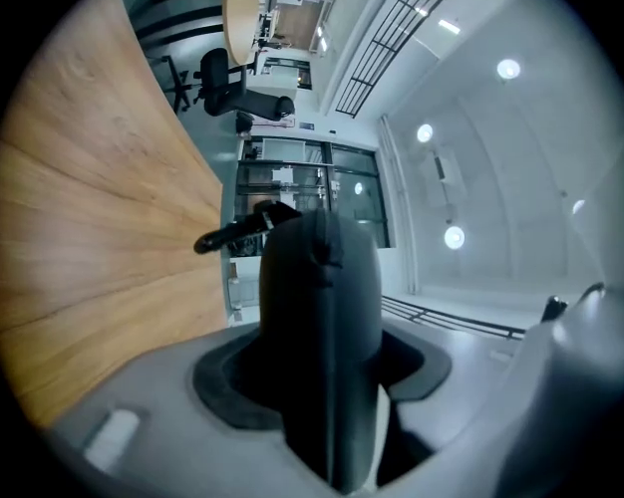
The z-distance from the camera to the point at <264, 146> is 351.0 centimetres.
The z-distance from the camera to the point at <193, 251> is 48.1 centimetres.
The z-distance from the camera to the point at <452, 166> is 243.7 centimetres.
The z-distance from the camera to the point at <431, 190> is 314.7 centimetres.
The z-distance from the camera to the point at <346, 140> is 381.1 centimetres.
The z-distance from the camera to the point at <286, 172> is 361.4 centimetres.
